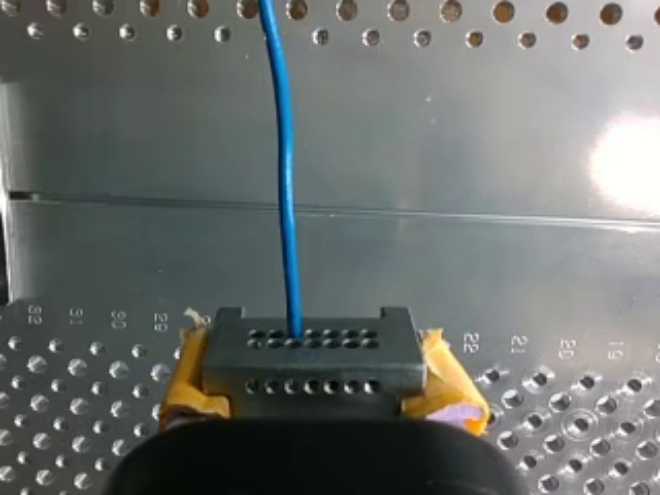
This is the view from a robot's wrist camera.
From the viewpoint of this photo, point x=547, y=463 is 11 inches away.
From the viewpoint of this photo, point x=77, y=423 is 12 inches away.
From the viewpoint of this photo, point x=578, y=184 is 10 inches away.
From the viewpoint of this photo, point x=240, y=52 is 10 inches away.
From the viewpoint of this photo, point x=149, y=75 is 10 inches away.
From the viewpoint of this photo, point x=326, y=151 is 10 inches away.
